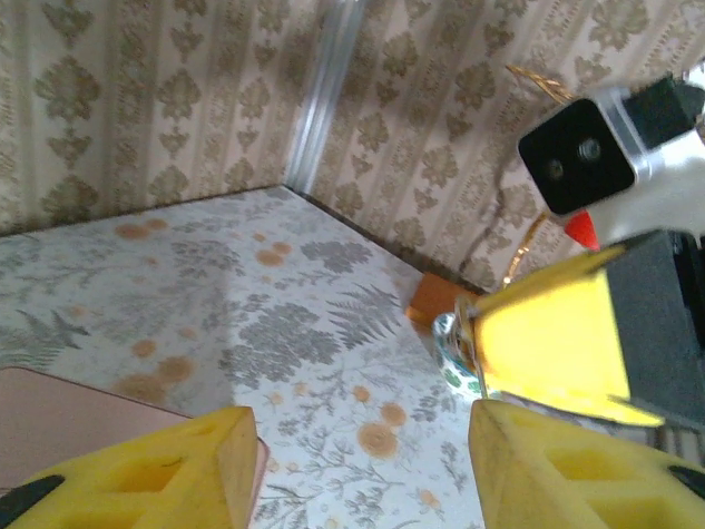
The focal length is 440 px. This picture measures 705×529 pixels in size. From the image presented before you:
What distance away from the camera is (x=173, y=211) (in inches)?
25.29

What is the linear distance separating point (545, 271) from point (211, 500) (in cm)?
13.2

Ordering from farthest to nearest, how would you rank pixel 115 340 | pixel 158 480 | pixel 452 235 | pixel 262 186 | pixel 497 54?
pixel 262 186, pixel 452 235, pixel 497 54, pixel 115 340, pixel 158 480

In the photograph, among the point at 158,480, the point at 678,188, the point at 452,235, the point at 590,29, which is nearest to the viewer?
the point at 158,480

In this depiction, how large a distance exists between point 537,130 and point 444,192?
565 mm

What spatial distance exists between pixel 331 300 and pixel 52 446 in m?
0.38

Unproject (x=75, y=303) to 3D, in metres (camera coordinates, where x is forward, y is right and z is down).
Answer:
(0.434, -0.279, 0.039)

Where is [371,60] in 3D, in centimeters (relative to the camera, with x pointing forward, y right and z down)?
(74.8, 3.3, -35.2)

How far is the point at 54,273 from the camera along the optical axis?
460mm

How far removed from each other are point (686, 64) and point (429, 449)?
0.56 meters

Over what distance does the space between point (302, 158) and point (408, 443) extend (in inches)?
23.53

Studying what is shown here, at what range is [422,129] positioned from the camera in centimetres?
73.0

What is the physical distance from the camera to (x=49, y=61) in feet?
1.46

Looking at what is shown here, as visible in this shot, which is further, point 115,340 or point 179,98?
point 179,98

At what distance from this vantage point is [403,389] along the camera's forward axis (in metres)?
0.48

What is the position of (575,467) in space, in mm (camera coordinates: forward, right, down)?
(72, 37, 34)

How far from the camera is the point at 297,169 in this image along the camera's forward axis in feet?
2.84

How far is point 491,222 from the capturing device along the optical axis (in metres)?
0.71

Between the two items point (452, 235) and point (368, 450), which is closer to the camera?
point (368, 450)

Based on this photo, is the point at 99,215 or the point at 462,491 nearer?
the point at 462,491

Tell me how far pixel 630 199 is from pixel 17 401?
33.0 cm

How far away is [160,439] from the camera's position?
7.6cm

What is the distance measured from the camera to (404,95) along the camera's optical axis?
0.73 m
